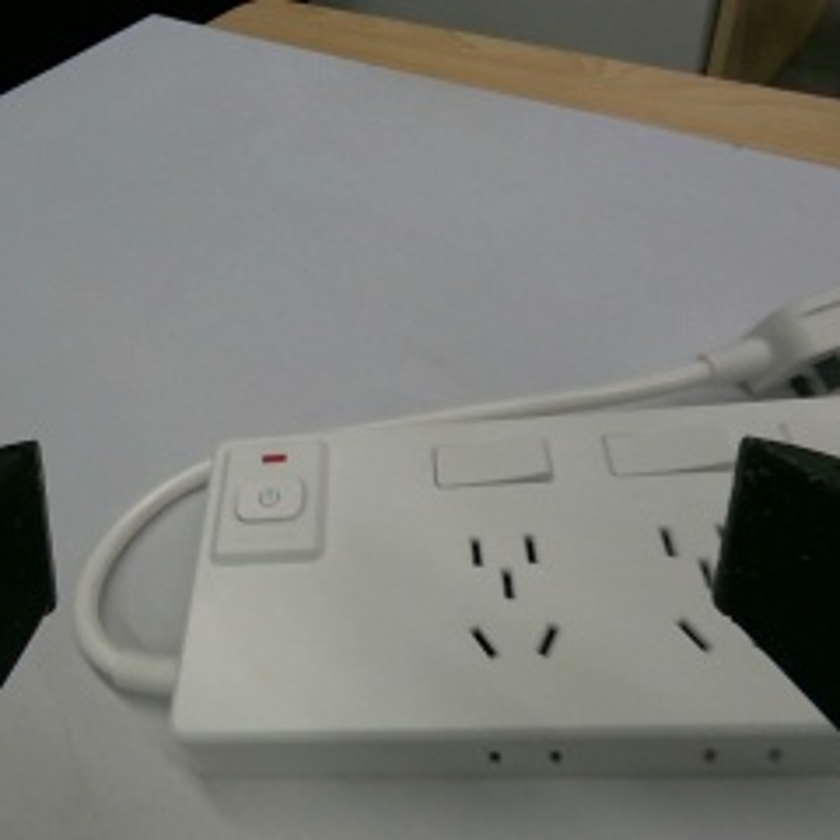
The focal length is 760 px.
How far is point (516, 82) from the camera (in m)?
0.423
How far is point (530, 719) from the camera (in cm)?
15.4
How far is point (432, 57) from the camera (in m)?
0.461
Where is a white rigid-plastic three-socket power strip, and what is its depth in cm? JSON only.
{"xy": [456, 621], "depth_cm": 17.1}
